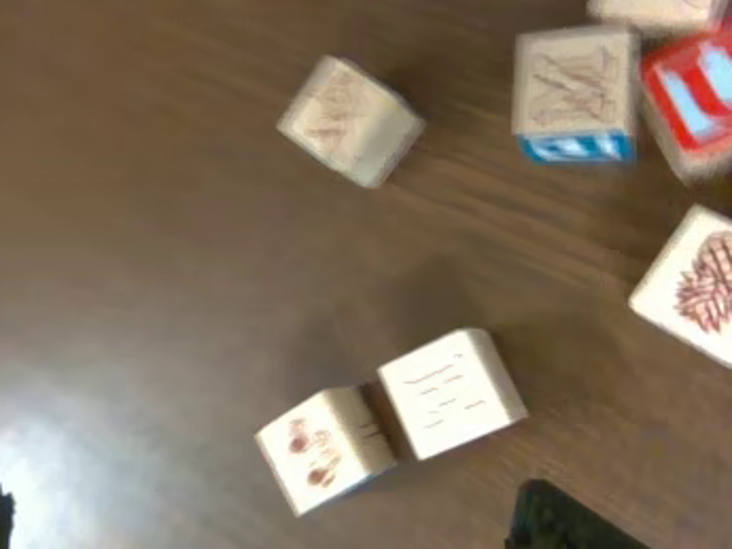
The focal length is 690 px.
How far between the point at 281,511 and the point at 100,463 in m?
0.089

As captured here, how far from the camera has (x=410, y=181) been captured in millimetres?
254

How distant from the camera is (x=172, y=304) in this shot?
284 mm

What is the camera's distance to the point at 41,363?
306 mm

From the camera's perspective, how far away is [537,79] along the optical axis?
0.695ft

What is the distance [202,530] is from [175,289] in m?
0.098

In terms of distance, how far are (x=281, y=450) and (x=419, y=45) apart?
154mm

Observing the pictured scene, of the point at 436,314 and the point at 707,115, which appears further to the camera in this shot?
the point at 436,314

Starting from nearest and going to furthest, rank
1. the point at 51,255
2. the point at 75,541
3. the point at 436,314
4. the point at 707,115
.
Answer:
1. the point at 707,115
2. the point at 436,314
3. the point at 75,541
4. the point at 51,255

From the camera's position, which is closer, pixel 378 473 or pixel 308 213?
pixel 378 473

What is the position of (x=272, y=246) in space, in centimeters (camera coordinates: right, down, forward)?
(-3.8, -1.1, 27.0)

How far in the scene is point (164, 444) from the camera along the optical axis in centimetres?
27.8

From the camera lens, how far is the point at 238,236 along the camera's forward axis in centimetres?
27.6

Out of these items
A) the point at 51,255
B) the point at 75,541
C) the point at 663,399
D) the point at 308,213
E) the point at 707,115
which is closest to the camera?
the point at 707,115

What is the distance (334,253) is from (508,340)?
70 mm

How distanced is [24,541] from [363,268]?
0.677 ft

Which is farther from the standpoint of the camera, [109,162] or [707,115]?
[109,162]

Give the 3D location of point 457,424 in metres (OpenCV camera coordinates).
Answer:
(0.026, 0.044, 0.211)

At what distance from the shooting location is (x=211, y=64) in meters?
0.290

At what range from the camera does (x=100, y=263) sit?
300 mm

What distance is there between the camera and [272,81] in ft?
0.913

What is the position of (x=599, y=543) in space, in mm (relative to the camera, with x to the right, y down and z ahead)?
(24, 29, 79)

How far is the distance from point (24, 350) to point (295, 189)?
6.25 inches
